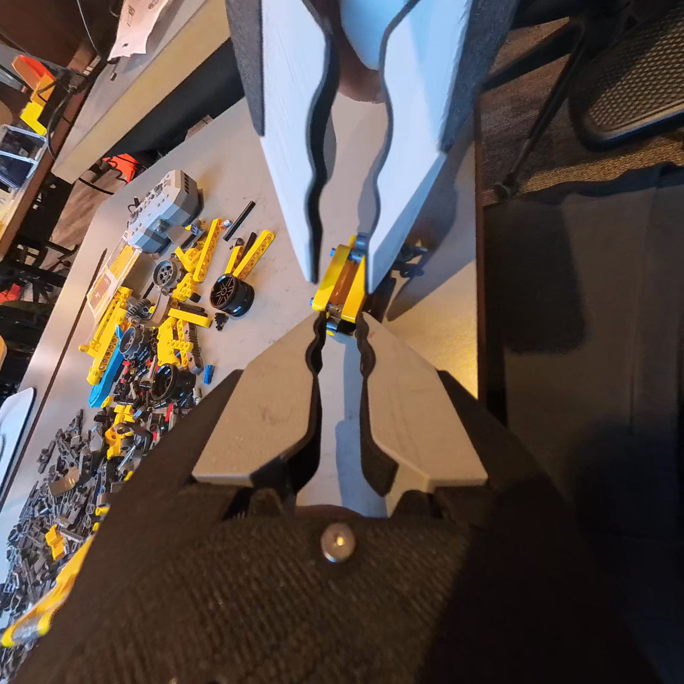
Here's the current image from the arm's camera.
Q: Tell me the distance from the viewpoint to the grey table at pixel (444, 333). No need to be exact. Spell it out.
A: Fifteen centimetres.
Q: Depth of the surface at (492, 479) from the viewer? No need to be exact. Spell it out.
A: Six centimetres.
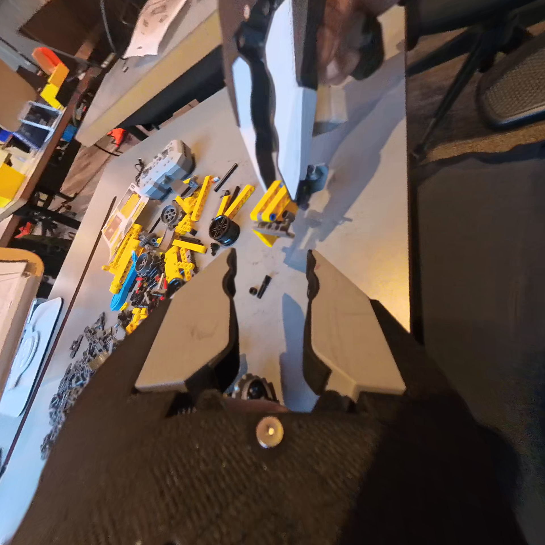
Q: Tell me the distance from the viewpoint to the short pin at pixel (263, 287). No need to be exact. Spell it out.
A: Twenty-two centimetres.
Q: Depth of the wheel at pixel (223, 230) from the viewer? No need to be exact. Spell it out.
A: Twenty-five centimetres.
